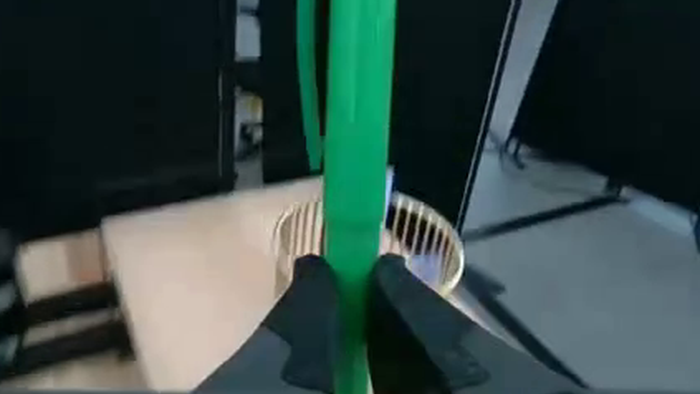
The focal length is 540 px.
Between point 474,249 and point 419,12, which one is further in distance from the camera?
point 474,249

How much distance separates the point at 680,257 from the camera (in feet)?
7.079

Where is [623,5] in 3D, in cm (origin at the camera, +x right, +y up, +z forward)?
(103.4, 73.2, 213.9)

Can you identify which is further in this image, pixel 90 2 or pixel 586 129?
pixel 586 129

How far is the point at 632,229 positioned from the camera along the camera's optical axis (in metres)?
2.298

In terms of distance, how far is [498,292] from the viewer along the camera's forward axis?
186.9cm

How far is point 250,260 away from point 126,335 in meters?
0.168

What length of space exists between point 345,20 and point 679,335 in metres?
2.022

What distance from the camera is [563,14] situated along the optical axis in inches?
89.92

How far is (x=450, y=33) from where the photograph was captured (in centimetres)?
147.0

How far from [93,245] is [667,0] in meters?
2.189

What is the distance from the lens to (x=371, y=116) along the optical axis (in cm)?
9.5

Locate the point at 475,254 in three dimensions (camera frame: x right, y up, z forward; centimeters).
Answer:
(45.5, -20.9, 204.6)

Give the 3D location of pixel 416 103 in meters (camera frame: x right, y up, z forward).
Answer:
(0.183, 0.267, 1.556)

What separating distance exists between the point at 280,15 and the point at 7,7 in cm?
59.4

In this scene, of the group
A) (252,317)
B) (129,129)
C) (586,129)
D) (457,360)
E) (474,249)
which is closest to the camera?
(457,360)

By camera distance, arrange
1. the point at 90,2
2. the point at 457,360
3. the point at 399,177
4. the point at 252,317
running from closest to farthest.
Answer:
the point at 457,360, the point at 252,317, the point at 90,2, the point at 399,177

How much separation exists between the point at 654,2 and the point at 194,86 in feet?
5.736

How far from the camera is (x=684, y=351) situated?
1716 millimetres

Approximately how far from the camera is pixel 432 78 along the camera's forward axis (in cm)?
152.8

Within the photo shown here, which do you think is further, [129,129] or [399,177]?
[399,177]

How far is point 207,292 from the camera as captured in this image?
353 mm

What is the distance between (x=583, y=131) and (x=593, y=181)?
11.70 inches
